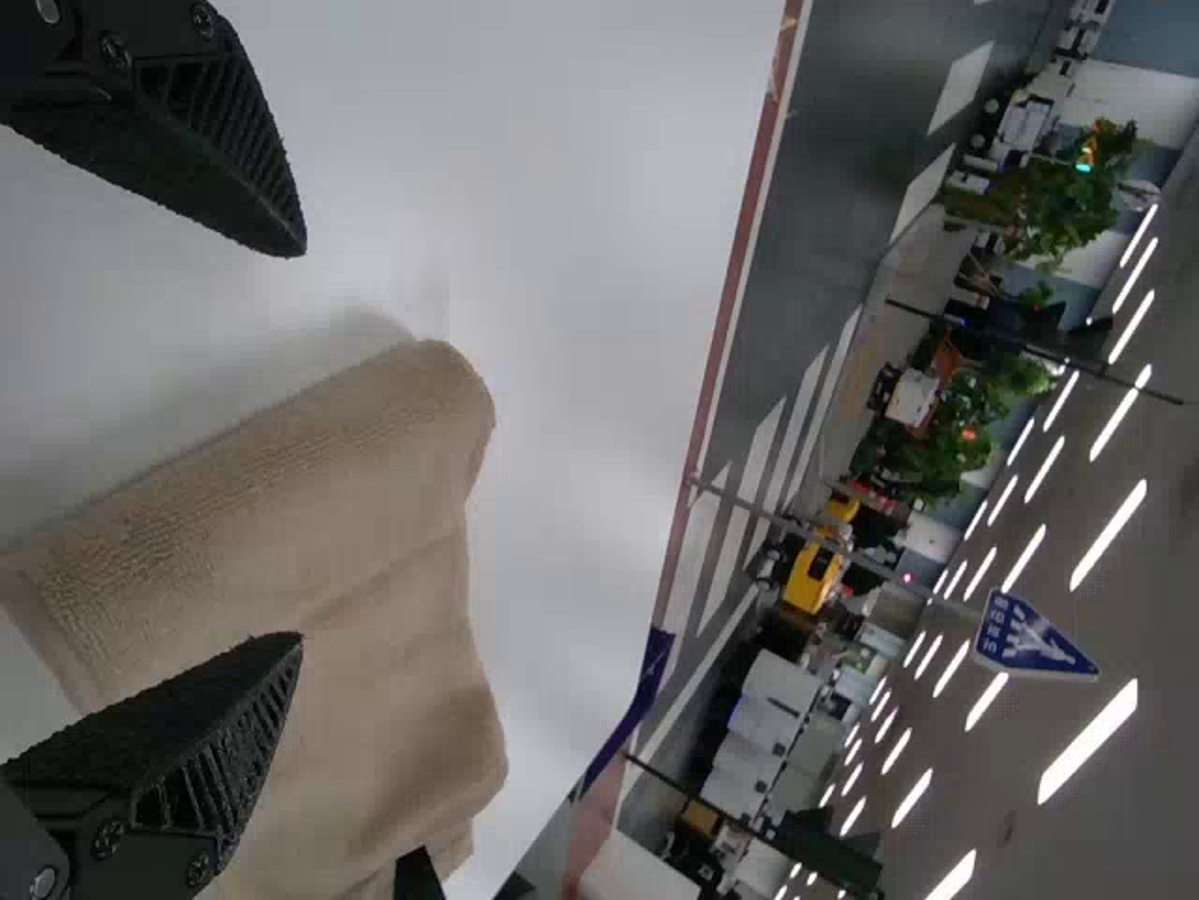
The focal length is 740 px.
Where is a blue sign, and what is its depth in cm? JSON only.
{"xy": [1018, 642], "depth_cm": 313.0}
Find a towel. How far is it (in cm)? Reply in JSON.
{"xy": [313, 524], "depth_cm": 28.9}
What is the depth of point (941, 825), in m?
6.372
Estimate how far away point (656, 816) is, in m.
8.424
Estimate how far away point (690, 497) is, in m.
4.189
